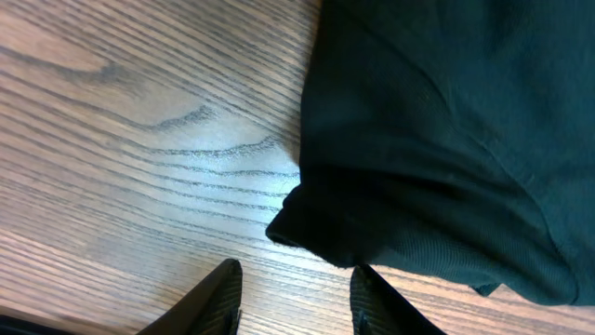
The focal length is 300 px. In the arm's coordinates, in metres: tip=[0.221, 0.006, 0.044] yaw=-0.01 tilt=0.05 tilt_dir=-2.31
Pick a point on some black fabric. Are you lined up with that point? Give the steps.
Black fabric: at (444, 192)
Spot straight below the gripper: (301, 185)
Gap right in the image ≈ 0.066 m
Gap up in the image ≈ 0.000 m
Image right, in the arm's axes = (cos(yaw), sin(yaw)) = (cos(-0.01), sin(-0.01)) = (1.000, -0.010)
Image up, in the arm's axes = (-sin(yaw), cos(yaw)) = (0.010, 1.000)
Move = gap right * image right + gap up * image up = 0.066 * (1.000, -0.010) + 0.000 * (0.010, 1.000) = (0.066, -0.001) m
Target = tip + move = (0.221, 0.006) + (0.066, -0.001) = (0.287, 0.005) m
Length of the move = sqrt(0.066^2 + (-0.001)^2) = 0.066 m
Lined up (within 0.02 m)? 0.066 >= 0.02, so no
